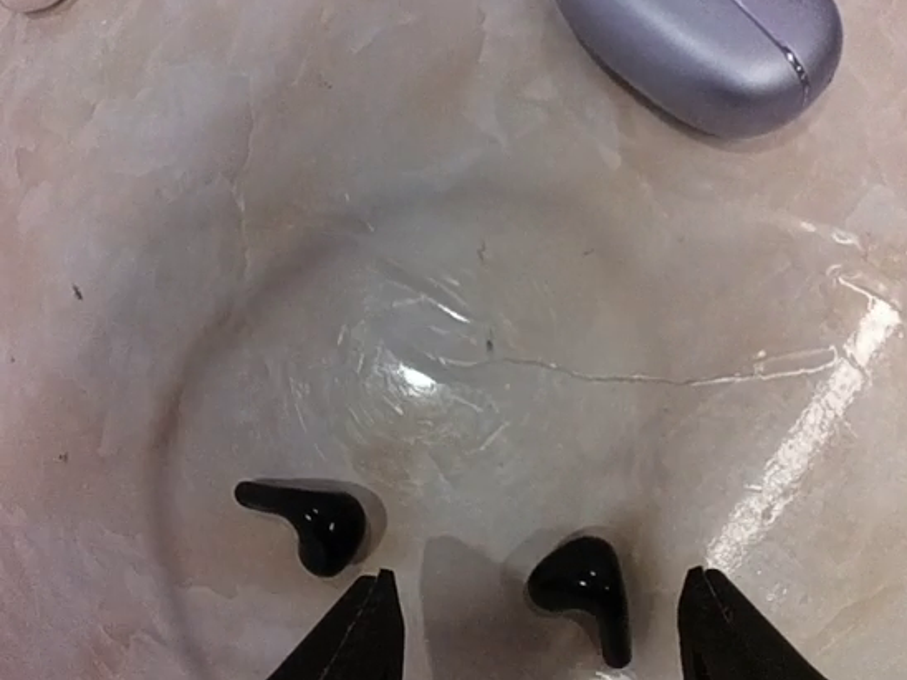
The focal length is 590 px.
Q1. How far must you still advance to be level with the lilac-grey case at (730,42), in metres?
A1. Approximately 0.04 metres.

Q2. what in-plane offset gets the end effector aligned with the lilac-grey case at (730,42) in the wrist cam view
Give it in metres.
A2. Approximately 0.03 metres to the right and 0.09 metres up.

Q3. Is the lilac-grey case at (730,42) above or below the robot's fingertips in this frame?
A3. The lilac-grey case at (730,42) appears above the robot's fingertips in the frame.

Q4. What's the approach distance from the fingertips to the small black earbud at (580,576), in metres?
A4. Estimated 0.01 metres.

